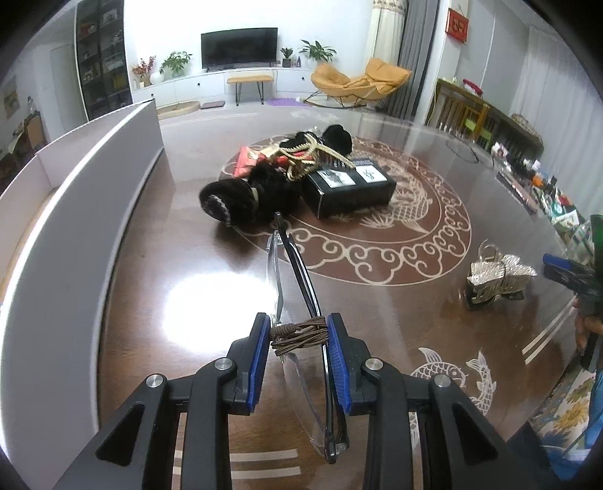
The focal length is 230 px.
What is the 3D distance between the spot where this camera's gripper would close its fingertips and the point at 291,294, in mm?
50

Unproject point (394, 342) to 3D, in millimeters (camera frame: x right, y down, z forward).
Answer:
(71, 58, 154)

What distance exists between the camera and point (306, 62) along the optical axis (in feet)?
6.113

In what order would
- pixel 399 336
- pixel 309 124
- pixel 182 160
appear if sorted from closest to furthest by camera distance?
1. pixel 399 336
2. pixel 182 160
3. pixel 309 124

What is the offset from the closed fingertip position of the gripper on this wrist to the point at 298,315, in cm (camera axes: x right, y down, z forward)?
(0.2, 0.5, 4.0)

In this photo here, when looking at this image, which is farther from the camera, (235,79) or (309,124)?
(235,79)

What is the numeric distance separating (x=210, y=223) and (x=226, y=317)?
101 mm

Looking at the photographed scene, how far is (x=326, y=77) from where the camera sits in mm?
1520

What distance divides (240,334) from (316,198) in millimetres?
136

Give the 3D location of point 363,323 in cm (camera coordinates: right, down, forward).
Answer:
(4.9, 4.5, 16.3)

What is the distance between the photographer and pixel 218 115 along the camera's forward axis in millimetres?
429

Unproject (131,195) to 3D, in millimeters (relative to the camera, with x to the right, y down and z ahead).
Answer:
(-202, -81, 225)

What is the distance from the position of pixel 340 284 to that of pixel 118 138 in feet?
0.926

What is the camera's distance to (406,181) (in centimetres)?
28.8

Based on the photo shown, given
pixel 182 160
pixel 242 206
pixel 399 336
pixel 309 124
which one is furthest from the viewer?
pixel 309 124

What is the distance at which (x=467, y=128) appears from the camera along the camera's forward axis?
1.497 m

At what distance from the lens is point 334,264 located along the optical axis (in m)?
0.193

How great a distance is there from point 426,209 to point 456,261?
80 millimetres

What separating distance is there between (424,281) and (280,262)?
5.10 inches

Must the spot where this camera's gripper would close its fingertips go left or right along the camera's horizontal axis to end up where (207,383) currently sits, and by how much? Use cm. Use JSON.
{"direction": "left", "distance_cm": 2.9}

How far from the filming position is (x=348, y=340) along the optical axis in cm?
9.1

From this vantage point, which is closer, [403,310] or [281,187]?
[403,310]

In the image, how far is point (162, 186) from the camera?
0.256m

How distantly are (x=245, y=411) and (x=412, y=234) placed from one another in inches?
8.85

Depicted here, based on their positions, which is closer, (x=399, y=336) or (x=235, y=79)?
(x=399, y=336)

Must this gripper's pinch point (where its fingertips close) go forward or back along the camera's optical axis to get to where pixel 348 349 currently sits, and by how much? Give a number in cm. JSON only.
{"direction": "back", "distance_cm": 4.5}

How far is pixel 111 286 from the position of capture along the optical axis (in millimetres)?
165
